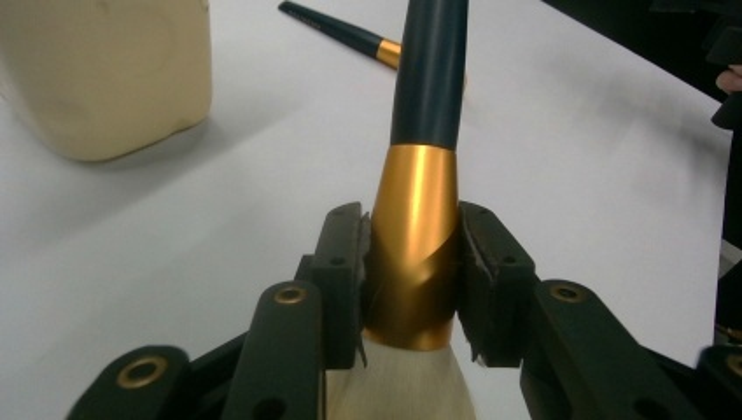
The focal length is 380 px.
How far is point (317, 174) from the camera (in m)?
0.225
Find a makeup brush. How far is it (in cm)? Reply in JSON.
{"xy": [408, 387], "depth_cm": 7.9}
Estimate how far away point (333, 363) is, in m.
0.070
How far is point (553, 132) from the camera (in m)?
0.326
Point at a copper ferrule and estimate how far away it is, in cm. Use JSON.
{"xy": [408, 298], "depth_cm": 7.8}
